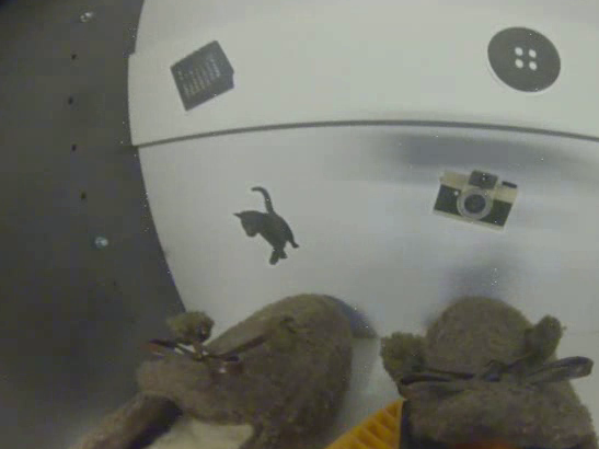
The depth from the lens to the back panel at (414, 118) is 0.176m.
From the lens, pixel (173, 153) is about 0.225m away.
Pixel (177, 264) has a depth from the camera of 0.263m.
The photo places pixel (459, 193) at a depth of 0.186m.
